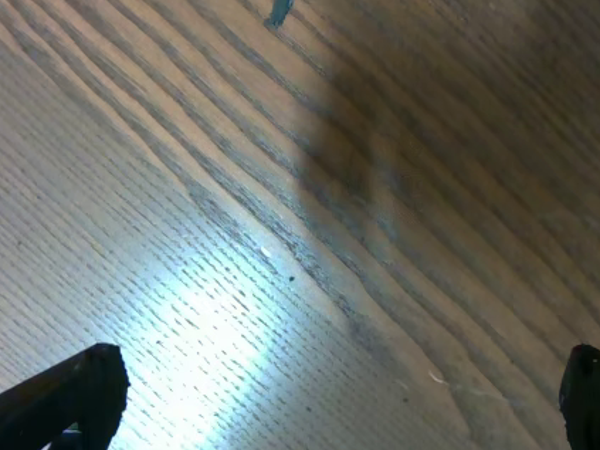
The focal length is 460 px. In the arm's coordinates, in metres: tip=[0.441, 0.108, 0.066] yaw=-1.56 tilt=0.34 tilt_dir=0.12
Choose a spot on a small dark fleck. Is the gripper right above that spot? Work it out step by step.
Small dark fleck: at (282, 3)
Going straight down, the gripper lands at: (340, 271)
Error right in the picture ≈ -0.022 m
Error up in the picture ≈ 0.098 m
Picture right, in the arm's axes = (cos(yaw), sin(yaw)) = (cos(-1.56), sin(-1.56)) = (0.011, -1.000)
Picture up, in the arm's axes = (-sin(yaw), cos(yaw)) = (1.000, 0.011)
Move = error right · picture right + error up · picture up = -0.022 · (0.011, -1.000) + 0.098 · (1.000, 0.011) = (0.098, 0.023) m
New position = tip + move = (0.441, 0.108) + (0.098, 0.023) = (0.539, 0.131) m
Length of the move = √(0.098² + 0.023²) = 0.101 m
Lined up (within 0.02 m)? 0.101 ≥ 0.02, so no
